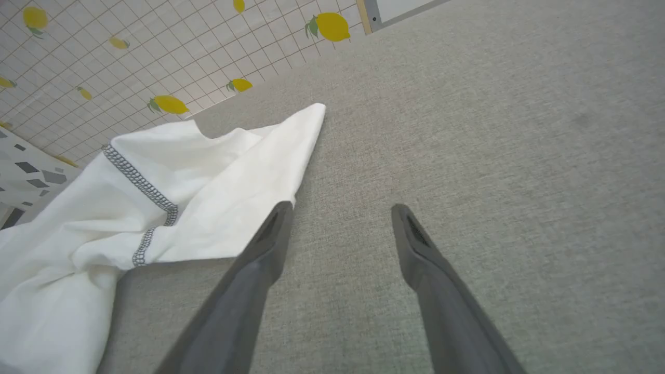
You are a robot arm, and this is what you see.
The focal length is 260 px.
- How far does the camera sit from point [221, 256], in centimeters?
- 16.1 cm
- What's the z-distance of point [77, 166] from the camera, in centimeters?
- 102.7 cm
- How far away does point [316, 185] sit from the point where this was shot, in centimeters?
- 17.6 cm
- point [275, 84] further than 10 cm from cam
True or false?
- true
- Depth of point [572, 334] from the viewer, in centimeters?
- 9.6 cm
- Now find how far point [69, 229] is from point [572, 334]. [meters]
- 0.282 m
